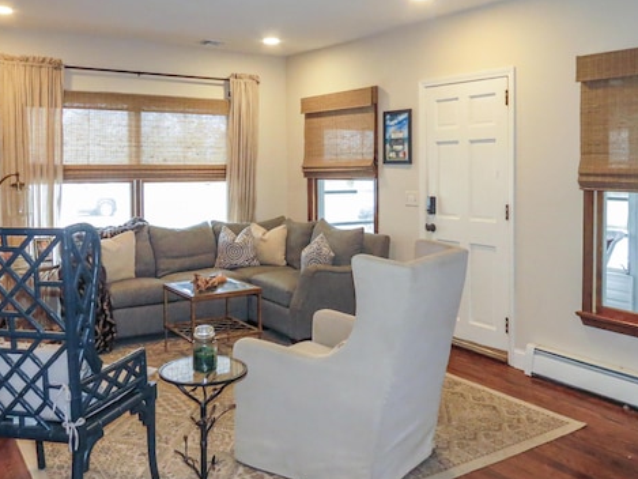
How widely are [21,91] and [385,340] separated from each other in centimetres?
422

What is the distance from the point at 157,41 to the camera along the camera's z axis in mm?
5843

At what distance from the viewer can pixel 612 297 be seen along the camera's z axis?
4.00 m

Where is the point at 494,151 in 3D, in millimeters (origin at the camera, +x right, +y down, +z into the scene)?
(1267, -635, 4571)

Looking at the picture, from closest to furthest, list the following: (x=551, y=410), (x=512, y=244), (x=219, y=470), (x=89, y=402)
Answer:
(x=89, y=402)
(x=219, y=470)
(x=551, y=410)
(x=512, y=244)

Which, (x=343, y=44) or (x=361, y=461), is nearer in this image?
(x=361, y=461)

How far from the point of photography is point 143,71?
5895 millimetres

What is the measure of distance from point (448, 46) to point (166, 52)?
2.75 metres

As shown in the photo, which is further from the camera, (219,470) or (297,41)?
(297,41)

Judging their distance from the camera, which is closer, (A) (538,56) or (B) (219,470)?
(B) (219,470)

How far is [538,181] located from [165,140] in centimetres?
352

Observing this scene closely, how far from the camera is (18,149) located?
17.2 ft

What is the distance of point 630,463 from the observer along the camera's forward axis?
10.1ft

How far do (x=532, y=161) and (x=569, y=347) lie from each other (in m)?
1.25

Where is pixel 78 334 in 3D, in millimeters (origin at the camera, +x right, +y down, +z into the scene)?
(-831, 325, 2183)

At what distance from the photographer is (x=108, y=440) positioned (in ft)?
10.6

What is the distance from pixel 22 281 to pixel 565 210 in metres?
3.29

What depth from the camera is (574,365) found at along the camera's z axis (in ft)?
13.3

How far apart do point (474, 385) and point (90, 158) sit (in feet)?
12.5

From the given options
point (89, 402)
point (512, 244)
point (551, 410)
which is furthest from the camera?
point (512, 244)

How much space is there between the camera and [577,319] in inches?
162

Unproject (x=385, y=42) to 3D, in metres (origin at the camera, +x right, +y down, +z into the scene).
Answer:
(0.58, -1.71, 5.43)

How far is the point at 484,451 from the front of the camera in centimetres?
317
